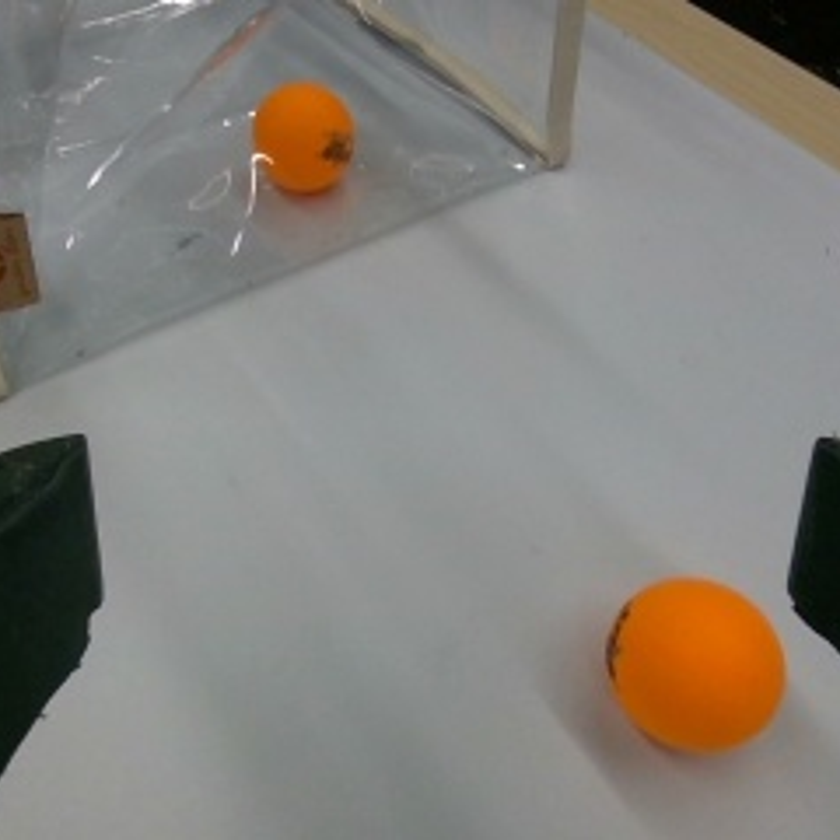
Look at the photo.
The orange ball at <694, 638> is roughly 3.7 centimeters across.
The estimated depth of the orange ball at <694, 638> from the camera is 16.9 centimeters.
